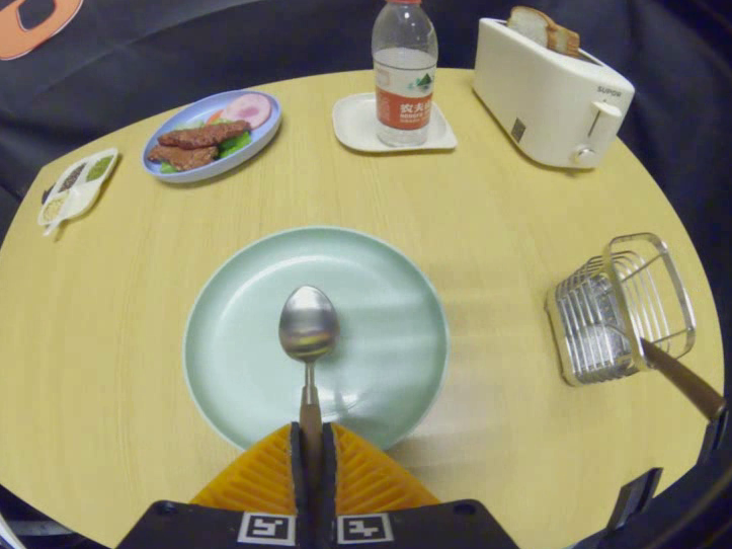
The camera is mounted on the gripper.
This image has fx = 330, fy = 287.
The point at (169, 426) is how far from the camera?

around 218 mm

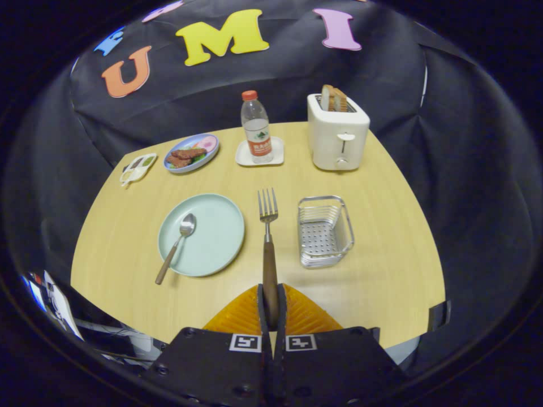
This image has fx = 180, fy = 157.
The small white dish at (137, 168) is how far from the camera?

around 565 mm

